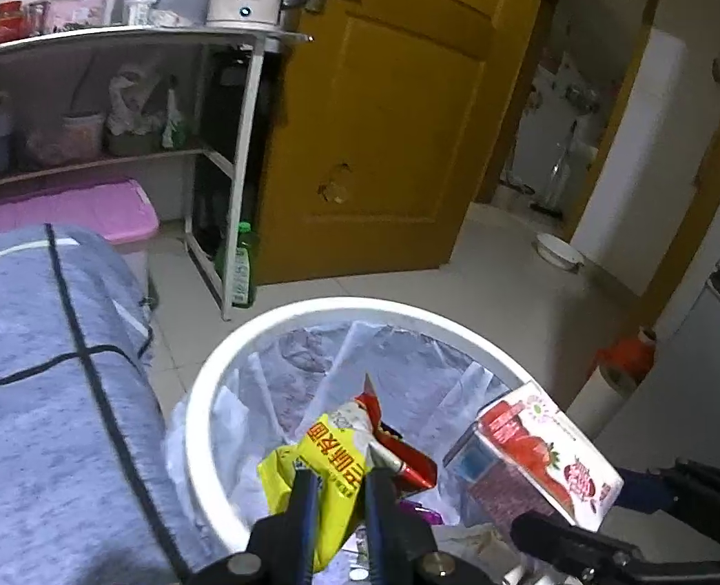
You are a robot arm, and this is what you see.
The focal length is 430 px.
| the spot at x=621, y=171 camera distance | 1953 mm. |
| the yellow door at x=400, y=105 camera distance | 1155 mm. |
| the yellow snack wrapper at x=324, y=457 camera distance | 119 mm. |
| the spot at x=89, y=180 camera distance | 909 mm. |
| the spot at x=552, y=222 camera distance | 3101 mm. |
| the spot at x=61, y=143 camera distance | 806 mm. |
